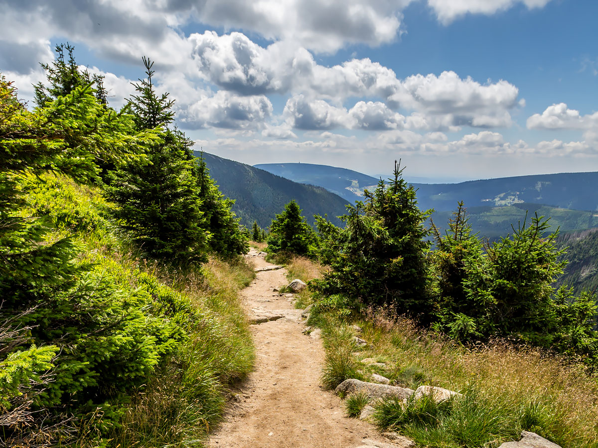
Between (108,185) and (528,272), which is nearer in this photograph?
(528,272)

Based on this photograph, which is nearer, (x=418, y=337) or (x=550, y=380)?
(x=550, y=380)

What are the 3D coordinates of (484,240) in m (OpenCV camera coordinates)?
(6.88, 0.62, 10.34)

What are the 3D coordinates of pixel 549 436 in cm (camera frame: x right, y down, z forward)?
(374, 316, 416)

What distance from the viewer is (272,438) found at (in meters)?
4.70

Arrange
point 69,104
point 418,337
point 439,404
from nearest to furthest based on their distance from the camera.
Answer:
point 69,104 < point 439,404 < point 418,337

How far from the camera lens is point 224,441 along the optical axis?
175 inches

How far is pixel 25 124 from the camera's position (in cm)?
279

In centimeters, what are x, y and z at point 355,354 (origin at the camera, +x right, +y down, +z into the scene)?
(146, 340, 729)

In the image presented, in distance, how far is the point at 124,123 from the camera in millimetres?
3652

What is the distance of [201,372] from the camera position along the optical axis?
5.13m

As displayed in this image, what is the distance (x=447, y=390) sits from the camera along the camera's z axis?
5.10 meters

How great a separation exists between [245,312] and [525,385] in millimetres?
7907

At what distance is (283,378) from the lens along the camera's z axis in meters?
6.94

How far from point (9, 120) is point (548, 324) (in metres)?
13.1

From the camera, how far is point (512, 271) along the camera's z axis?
8773mm

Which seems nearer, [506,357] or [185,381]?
[185,381]

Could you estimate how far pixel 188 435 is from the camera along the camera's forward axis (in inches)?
157

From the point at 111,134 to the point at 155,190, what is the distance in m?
7.32

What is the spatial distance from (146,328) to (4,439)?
1703 mm

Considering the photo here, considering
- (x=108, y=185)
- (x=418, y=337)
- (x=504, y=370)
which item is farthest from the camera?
(x=108, y=185)

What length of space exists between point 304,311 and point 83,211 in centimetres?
875

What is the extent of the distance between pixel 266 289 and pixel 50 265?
1383 centimetres
